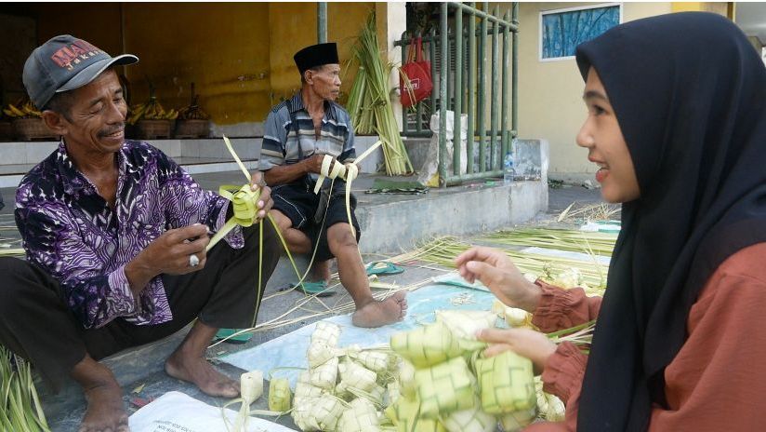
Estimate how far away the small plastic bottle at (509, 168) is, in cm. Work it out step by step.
Edge pixels: (510, 151), (509, 182)
Physical span ≈ 31.9 cm
Apparent span = √((510 - 509)² + (182 - 151)²) = 31 px
Focal length ≈ 600 px
Depth = focal length · physical span / apparent span = 600 · 31.9 / 31 = 617.4 cm
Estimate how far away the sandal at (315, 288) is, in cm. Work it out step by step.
Edge pixels: (294, 288), (335, 292)
Physical span ≈ 22.8 cm
Apparent span = √((335 - 294)² + (292 - 288)²) = 41 px
Depth = focal length · physical span / apparent span = 600 · 22.8 / 41 = 333.7 cm
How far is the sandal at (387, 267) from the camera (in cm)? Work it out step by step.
Edge pixels: (366, 271), (403, 268)
Physical span ≈ 23.0 cm
Apparent span = √((403 - 366)² + (271 - 268)²) = 37 px
Depth = focal length · physical span / apparent span = 600 · 23.0 / 37 = 373.0 cm
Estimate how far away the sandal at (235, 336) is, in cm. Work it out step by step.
Edge pixels: (214, 335), (252, 337)
Physical span ≈ 16.0 cm
Apparent span = √((252 - 214)² + (337 - 335)²) = 38 px
Depth = focal length · physical span / apparent span = 600 · 16.0 / 38 = 252.6 cm
